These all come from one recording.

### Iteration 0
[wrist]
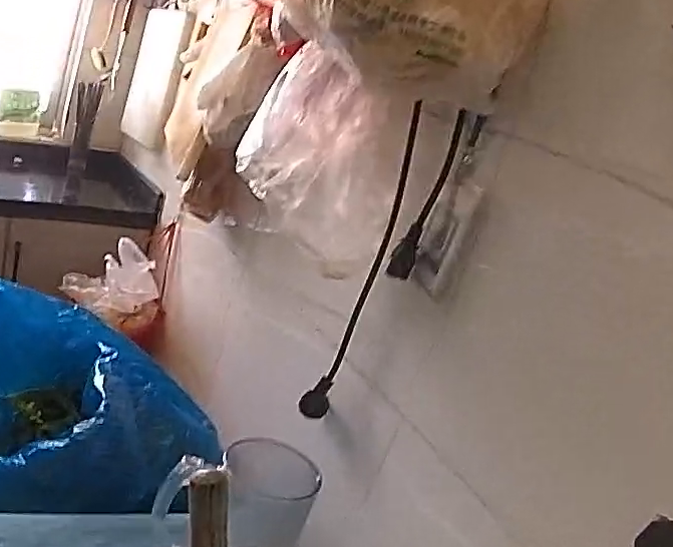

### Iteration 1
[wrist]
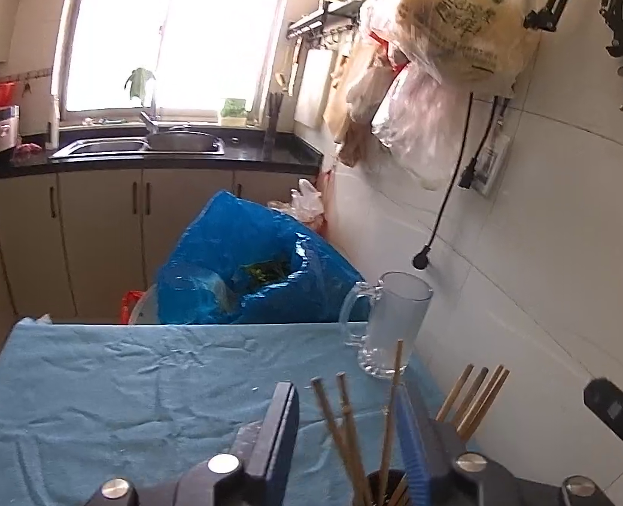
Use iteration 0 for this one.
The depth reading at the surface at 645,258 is 42.7 centimeters.
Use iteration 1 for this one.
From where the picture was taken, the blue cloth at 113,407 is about 39.8 centimeters away.
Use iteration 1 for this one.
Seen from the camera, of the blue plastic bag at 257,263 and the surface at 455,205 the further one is the blue plastic bag at 257,263.
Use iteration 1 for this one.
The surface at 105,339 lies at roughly 50.6 centimeters from the camera.
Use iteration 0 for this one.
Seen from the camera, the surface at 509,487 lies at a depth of 49.6 centimeters.
